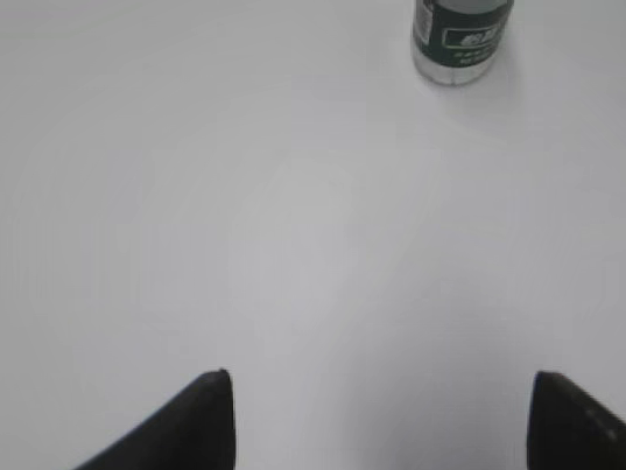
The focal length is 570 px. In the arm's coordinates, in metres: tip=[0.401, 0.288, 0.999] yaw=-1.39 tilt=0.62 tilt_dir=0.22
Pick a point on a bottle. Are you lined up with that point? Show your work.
Bottle: at (457, 34)
Going straight down, the gripper lands at: (382, 417)
Error right in the picture ~ 0.043 m
Error up in the picture ~ 0.217 m
Picture right, in the arm's axes = (cos(yaw), sin(yaw)) = (cos(-1.39), sin(-1.39)) = (0.180, -0.984)
Picture up, in the arm's axes = (-sin(yaw), cos(yaw)) = (0.984, 0.180)
Move = error right * picture right + error up * picture up = 0.043 * (0.180, -0.984) + 0.217 * (0.984, 0.180) = (0.221, -0.003) m
Goal = tip + move = (0.401, 0.288) + (0.221, -0.003) = (0.622, 0.285) m
Distance to move = sqrt(0.221**2 + (-0.003)**2) = 0.221 m
Lined up (within 0.02 m)? 0.221 >= 0.02, so no
